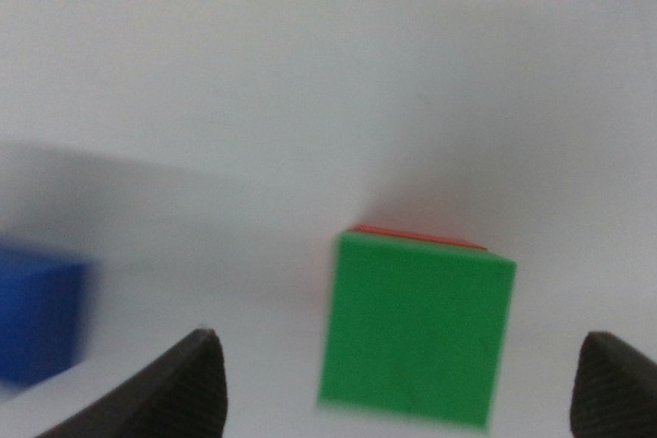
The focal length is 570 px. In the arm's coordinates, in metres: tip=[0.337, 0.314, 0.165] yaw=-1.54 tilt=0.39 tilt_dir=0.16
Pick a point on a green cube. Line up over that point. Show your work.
Green cube: at (423, 291)
Spot straight below the gripper: (398, 341)
Error right in the image ≈ 0.007 m
Error up in the image ≈ 0.015 m
Image right, in the arm's axes = (cos(yaw), sin(yaw)) = (cos(-1.54), sin(-1.54)) = (0.031, -1.000)
Image up, in the arm's axes = (-sin(yaw), cos(yaw)) = (1.000, 0.031)
Move = error right × image right + error up × image up = 0.007 × (0.031, -1.000) + 0.015 × (1.000, 0.031) = (0.015, -0.007) m
Goal = tip + move = (0.337, 0.314) + (0.015, -0.007) = (0.352, 0.307) m
Length of the move = √(0.015² + (-0.007)²) = 0.017 m
Lined up before moving (within 0.02 m)? 0.017 < 0.02, so yes
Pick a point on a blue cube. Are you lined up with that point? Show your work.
Blue cube: at (24, 280)
Spot straight below the gripper: (398, 341)
Error right in the image ≈ -0.141 m
Error up in the image ≈ 0.014 m
Image right, in the arm's axes = (cos(yaw), sin(yaw)) = (cos(-1.54), sin(-1.54)) = (0.031, -1.000)
Image up, in the arm's axes = (-sin(yaw), cos(yaw)) = (1.000, 0.031)
Move = error right × image right + error up × image up = -0.141 × (0.031, -1.000) + 0.014 × (1.000, 0.031) = (0.010, 0.141) m
Goal = tip + move = (0.337, 0.314) + (0.010, 0.141) = (0.347, 0.455) m
Length of the move = √(0.010² + 0.141²) = 0.141 m
Lined up (within 0.02 m)? 0.141 ≥ 0.02, so no
